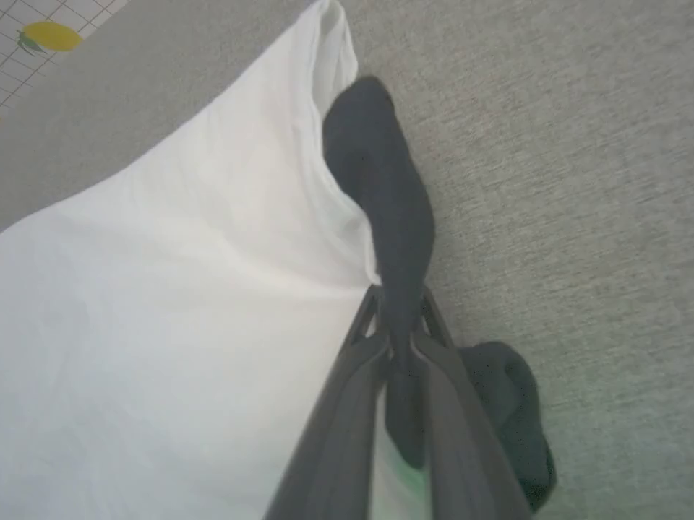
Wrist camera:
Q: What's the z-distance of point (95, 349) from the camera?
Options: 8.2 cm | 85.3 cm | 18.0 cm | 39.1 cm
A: 18.0 cm
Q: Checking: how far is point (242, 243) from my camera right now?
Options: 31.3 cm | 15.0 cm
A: 15.0 cm
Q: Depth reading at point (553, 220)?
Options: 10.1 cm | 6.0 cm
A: 10.1 cm
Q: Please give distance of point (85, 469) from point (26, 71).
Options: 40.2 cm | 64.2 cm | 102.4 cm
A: 102.4 cm
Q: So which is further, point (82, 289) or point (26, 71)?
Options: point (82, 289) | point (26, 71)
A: point (26, 71)
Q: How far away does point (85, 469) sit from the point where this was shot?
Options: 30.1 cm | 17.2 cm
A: 17.2 cm
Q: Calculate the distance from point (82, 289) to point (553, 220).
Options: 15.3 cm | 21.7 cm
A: 21.7 cm
